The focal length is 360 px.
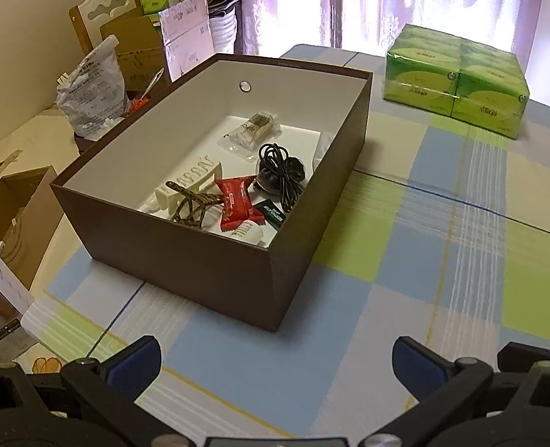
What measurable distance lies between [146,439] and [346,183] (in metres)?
0.45

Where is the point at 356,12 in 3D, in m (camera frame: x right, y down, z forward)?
(0.364, -0.970, 1.432)

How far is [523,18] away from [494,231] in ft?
4.48

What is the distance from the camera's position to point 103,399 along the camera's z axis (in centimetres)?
7.0

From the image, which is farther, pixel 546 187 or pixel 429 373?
pixel 546 187

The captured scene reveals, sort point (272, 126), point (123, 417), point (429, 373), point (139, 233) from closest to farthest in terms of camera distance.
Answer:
point (123, 417) → point (429, 373) → point (139, 233) → point (272, 126)

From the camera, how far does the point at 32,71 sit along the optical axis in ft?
4.51

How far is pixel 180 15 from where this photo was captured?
1.18m

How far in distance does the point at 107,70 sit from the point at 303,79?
2.927 feet

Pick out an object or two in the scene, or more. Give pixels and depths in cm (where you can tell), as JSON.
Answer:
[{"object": "black cable", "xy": [280, 175]}, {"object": "brown box", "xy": [206, 262], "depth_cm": 28.7}, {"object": "cream clip", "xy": [187, 182], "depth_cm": 42.0}, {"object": "checked tablecloth", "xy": [454, 242], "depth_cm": 39.9}, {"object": "red packet", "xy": [236, 201], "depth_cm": 42.4}, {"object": "clear bag", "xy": [250, 130]}]

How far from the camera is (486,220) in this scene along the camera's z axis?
420 millimetres

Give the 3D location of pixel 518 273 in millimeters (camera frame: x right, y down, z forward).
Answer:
(289, 54, 358)

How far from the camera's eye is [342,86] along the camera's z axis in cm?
48.7

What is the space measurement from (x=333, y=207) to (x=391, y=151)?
17.3 centimetres

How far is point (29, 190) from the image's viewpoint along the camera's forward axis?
893 millimetres

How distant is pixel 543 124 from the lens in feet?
1.93

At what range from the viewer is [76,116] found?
1.07 metres

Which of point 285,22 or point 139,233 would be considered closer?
point 139,233
